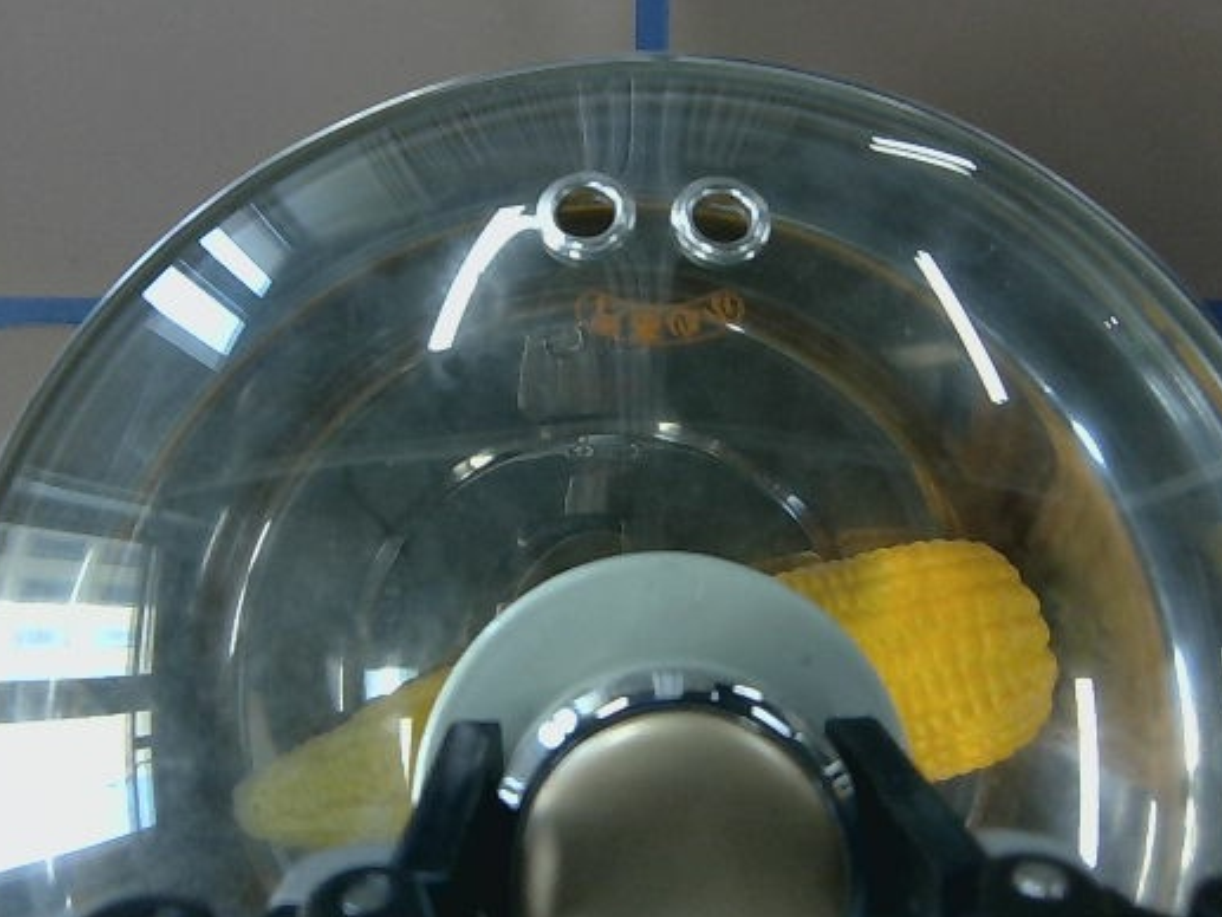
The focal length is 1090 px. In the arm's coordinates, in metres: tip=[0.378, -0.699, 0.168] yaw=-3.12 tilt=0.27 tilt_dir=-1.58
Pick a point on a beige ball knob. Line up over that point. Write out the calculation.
Beige ball knob: at (670, 811)
Spot straight below the gripper: (662, 776)
Offset right in the picture ≈ -0.002 m
Offset up in the picture ≈ 0.002 m
Picture right, in the arm's axes = (cos(yaw), sin(yaw)) = (cos(-3.12), sin(-3.12)) = (-1.000, -0.022)
Picture up, in the arm's axes = (-sin(yaw), cos(yaw)) = (0.022, -1.000)
Move = offset right · picture right + offset up · picture up = -0.002 · (-1.000, -0.022) + 0.002 · (0.022, -1.000) = (0.002, -0.002) m
New position = tip + move = (0.378, -0.699) + (0.002, -0.002) = (0.380, -0.701) m
Length of the move = √(0.002² + (-0.002)²) = 0.003 m
Lined up before moving (within 0.02 m)? 0.003 < 0.02, so yes
